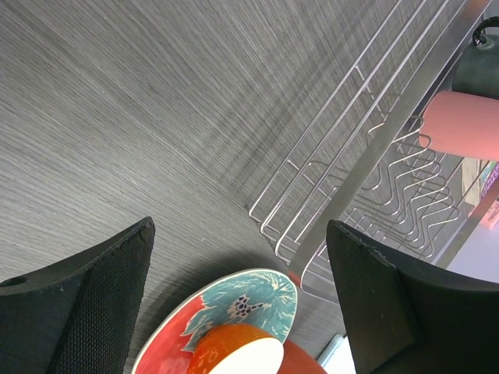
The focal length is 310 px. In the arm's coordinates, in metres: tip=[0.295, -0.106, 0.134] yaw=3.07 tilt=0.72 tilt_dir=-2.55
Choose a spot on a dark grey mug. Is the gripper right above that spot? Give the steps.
Dark grey mug: pixel (479, 66)
Going straight down, the gripper lands at: (156, 155)
Error right in the picture ≈ 0.381 m
Error up in the picture ≈ 0.054 m
Picture right, in the arm's axes = (cos(yaw), sin(yaw)) = (cos(3.07), sin(3.07)) = (-0.997, 0.072)
Picture up, in the arm's axes = (-sin(yaw), cos(yaw)) = (-0.072, -0.997)
Move = error right · picture right + error up · picture up = 0.381 · (-0.997, 0.072) + 0.054 · (-0.072, -0.997) = (-0.384, -0.026) m
Target = tip + move = (0.295, -0.106) + (-0.384, -0.026) = (-0.089, -0.132) m
Length of the move = √((-0.384)² + (-0.026)²) = 0.385 m
Lined up (within 0.02 m)? 0.385 ≥ 0.02, so no
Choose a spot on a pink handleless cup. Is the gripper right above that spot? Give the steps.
Pink handleless cup: pixel (461, 125)
Going straight down, the gripper lands at: (156, 155)
Error right in the picture ≈ 0.330 m
Error up in the picture ≈ -0.005 m, after correcting for the viewing angle (in raw pixels, the point is above the landing spot)
Picture right, in the arm's axes = (cos(yaw), sin(yaw)) = (cos(3.07), sin(3.07)) = (-0.997, 0.072)
Picture up, in the arm's axes = (-sin(yaw), cos(yaw)) = (-0.072, -0.997)
Move = error right · picture right + error up · picture up = 0.330 · (-0.997, 0.072) + (-0.005) · (-0.072, -0.997) = (-0.329, 0.029) m
Target = tip + move = (0.295, -0.106) + (-0.329, 0.029) = (-0.034, -0.077) m
Length of the move = √((-0.329)² + 0.029²) = 0.330 m
Lined up (within 0.02 m)? 0.330 ≥ 0.02, so no
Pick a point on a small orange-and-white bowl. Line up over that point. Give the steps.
Small orange-and-white bowl: pixel (234, 354)
Going straight down, the gripper lands at: (156, 155)
Error right in the picture ≈ 0.029 m
Error up in the picture ≈ -0.190 m
Picture right, in the arm's axes = (cos(yaw), sin(yaw)) = (cos(3.07), sin(3.07)) = (-0.997, 0.072)
Picture up, in the arm's axes = (-sin(yaw), cos(yaw)) = (-0.072, -0.997)
Move = error right · picture right + error up · picture up = 0.029 · (-0.997, 0.072) + (-0.190) · (-0.072, -0.997) = (-0.015, 0.192) m
Target = tip + move = (0.295, -0.106) + (-0.015, 0.192) = (0.280, 0.086) m
Length of the move = √((-0.015)² + 0.192²) = 0.193 m
Lined up before moving (within 0.02 m)? 0.193 ≥ 0.02, so no
